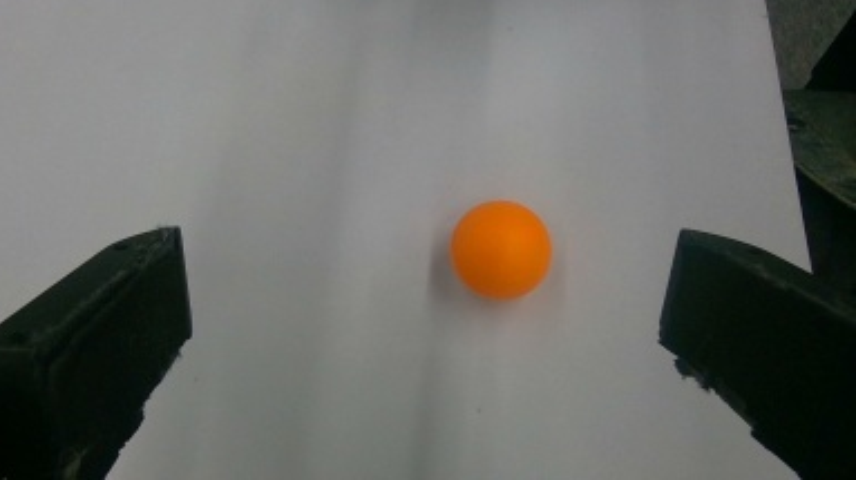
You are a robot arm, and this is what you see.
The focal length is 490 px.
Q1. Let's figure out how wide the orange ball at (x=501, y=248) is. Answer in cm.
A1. 3.9

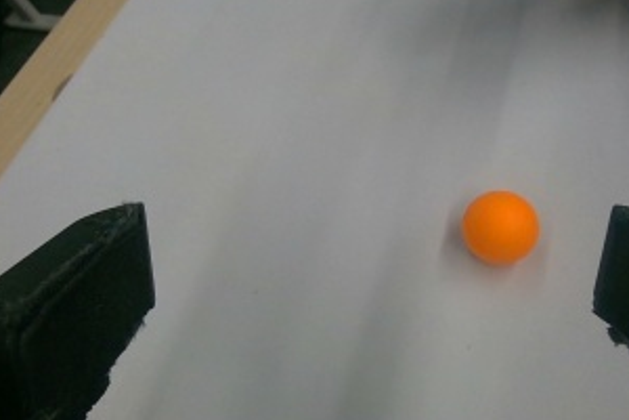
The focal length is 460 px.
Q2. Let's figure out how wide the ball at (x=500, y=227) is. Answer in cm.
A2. 4.0

